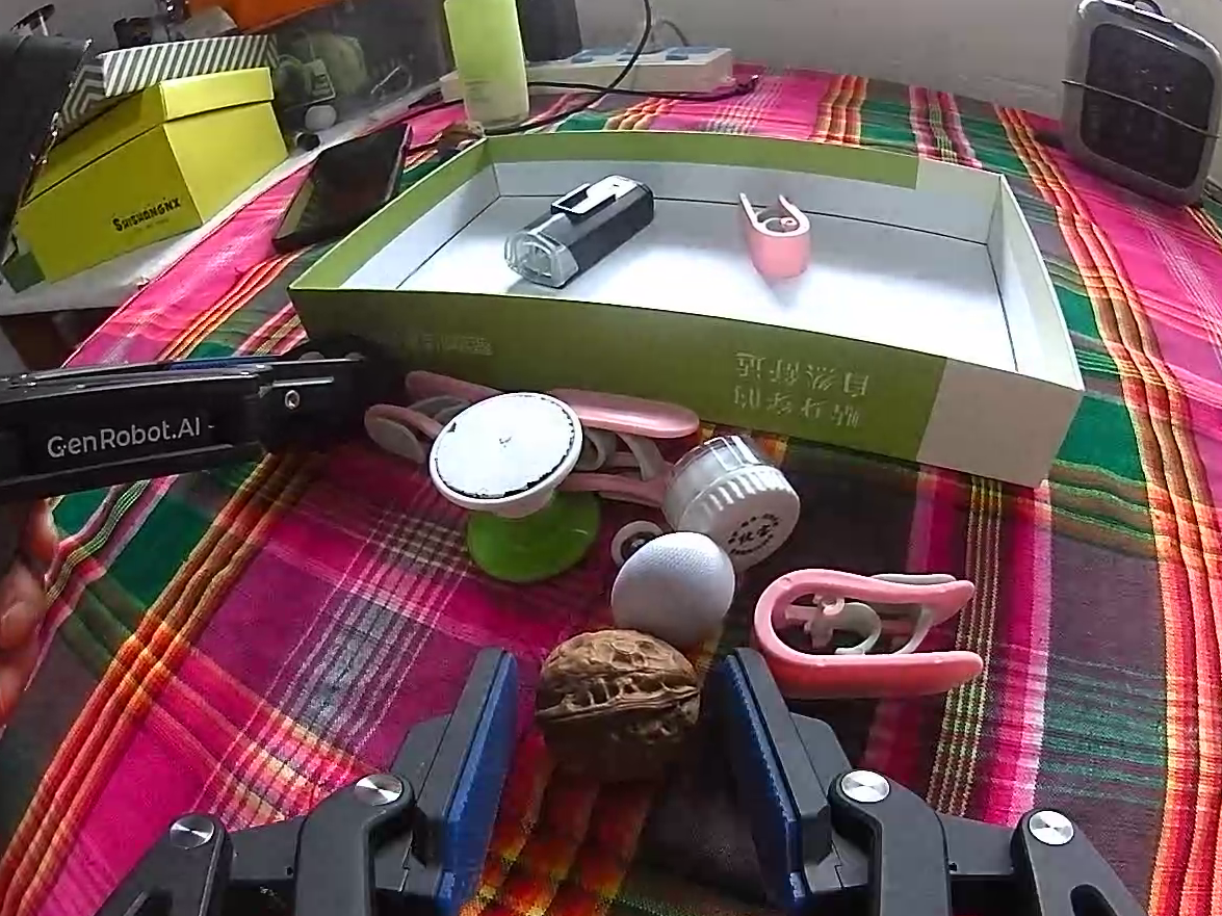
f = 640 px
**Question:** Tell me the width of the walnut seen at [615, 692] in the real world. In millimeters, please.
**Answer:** Roughly 29 mm.

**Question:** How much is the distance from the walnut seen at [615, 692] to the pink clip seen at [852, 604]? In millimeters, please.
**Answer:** Roughly 50 mm.

